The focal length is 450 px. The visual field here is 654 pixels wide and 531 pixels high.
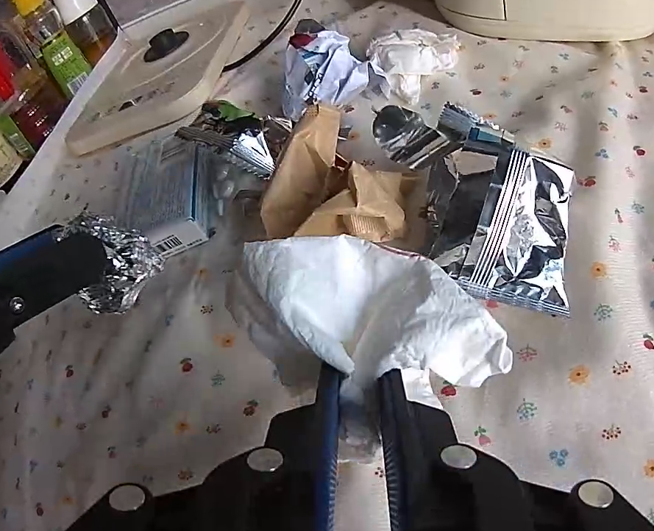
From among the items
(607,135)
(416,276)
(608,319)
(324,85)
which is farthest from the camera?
(324,85)

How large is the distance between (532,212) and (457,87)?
0.504ft

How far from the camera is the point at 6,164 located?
0.422 m

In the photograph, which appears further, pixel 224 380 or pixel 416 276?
pixel 224 380

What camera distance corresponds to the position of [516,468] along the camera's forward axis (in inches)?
5.57

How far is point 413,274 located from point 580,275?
0.099 m

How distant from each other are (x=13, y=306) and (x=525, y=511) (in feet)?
0.458

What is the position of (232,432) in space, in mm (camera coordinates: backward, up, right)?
(-185, -72, -41)

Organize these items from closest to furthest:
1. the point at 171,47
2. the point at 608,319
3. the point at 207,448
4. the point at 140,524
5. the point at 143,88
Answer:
the point at 140,524 → the point at 608,319 → the point at 207,448 → the point at 143,88 → the point at 171,47

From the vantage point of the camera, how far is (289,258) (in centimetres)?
11.9

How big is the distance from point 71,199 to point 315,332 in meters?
0.334

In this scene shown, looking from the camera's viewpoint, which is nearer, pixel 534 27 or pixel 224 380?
pixel 224 380

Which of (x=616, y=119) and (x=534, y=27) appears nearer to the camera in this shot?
(x=616, y=119)

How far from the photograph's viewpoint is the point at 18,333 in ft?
0.894

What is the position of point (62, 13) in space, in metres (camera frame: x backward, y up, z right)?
(-0.412, 0.297, -0.323)

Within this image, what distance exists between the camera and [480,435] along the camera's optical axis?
0.154 m

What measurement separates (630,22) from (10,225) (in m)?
0.544

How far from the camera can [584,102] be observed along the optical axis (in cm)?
22.8

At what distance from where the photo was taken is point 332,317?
0.115 metres

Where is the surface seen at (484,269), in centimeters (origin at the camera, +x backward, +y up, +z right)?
(-17.0, -0.2, 6.2)

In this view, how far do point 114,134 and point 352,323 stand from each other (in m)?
0.341

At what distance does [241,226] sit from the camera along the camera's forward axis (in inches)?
10.18

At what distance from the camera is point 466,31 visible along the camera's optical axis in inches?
12.24
